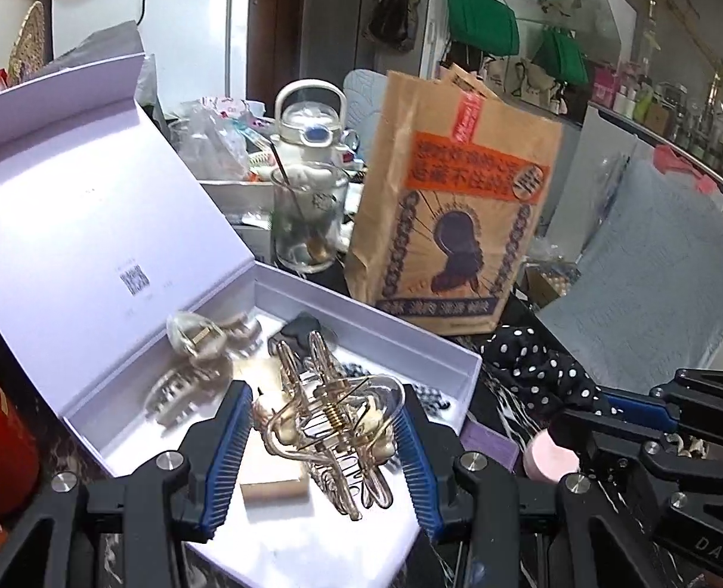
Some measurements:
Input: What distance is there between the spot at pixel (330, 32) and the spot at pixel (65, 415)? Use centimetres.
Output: Around 354.1 centimetres
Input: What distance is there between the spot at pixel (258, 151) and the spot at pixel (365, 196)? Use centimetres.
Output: Around 40.9 centimetres
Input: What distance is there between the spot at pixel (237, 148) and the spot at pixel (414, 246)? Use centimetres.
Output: Around 26.0 centimetres
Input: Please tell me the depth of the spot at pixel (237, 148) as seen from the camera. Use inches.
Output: Around 15.9 inches
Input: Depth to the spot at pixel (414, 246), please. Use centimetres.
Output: Around 29.9 centimetres
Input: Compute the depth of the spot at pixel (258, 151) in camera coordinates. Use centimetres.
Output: Around 63.5 centimetres
